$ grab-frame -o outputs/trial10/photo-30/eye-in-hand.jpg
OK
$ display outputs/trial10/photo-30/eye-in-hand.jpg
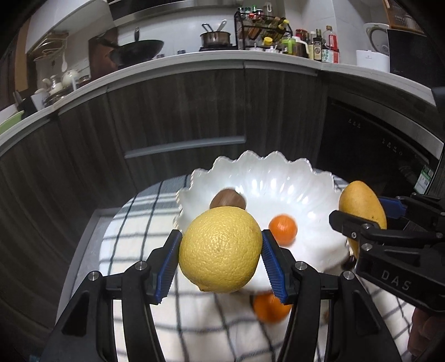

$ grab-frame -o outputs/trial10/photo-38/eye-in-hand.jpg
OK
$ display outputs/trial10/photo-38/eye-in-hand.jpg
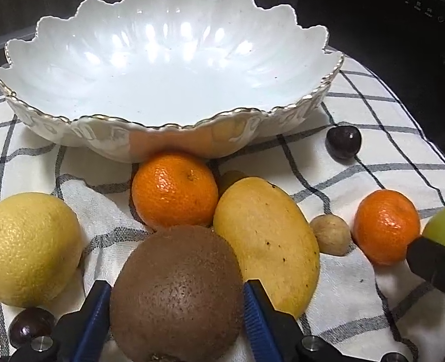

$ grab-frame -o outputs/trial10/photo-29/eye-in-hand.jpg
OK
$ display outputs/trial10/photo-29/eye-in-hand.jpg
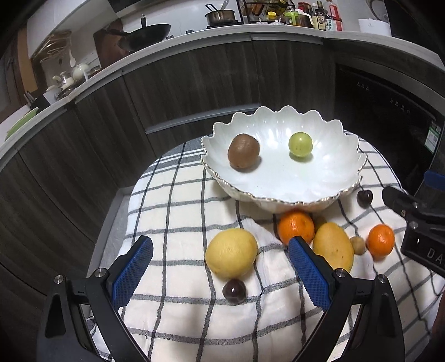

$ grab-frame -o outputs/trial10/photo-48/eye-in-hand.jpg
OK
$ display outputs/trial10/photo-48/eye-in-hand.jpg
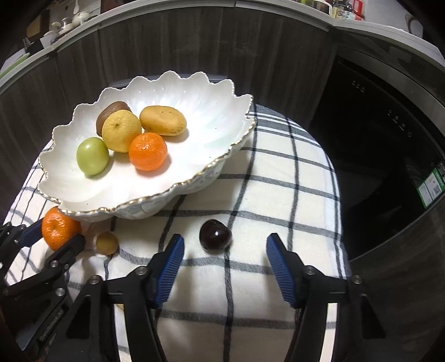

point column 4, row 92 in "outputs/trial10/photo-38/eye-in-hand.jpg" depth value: 0.16 m
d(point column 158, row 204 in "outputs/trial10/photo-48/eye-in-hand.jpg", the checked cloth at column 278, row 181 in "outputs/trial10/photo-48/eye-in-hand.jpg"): 0.15 m
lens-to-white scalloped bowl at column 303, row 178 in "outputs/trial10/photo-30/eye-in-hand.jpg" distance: 0.32 m
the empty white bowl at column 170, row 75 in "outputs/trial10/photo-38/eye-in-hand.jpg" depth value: 0.29 m
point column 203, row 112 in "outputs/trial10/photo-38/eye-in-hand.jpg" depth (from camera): 0.24 m
